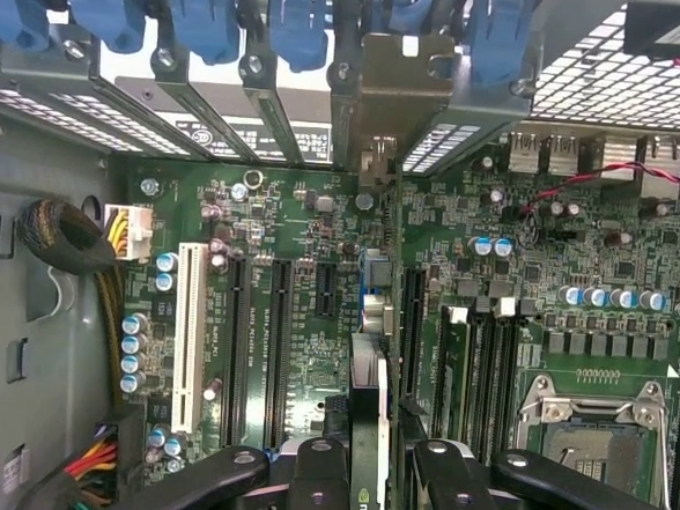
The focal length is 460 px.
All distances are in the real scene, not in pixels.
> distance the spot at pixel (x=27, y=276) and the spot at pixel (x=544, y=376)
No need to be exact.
around 22 centimetres
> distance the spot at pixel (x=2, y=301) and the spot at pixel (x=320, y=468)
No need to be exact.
around 12 centimetres
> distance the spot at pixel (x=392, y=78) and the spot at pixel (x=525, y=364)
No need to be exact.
around 17 centimetres
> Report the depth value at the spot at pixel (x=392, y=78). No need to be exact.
around 10 centimetres
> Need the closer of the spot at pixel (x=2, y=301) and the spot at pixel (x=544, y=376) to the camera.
the spot at pixel (x=2, y=301)
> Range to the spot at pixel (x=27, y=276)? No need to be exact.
around 16 centimetres
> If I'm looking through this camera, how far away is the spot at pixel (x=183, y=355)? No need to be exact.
around 20 centimetres
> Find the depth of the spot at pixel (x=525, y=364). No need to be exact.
around 22 centimetres
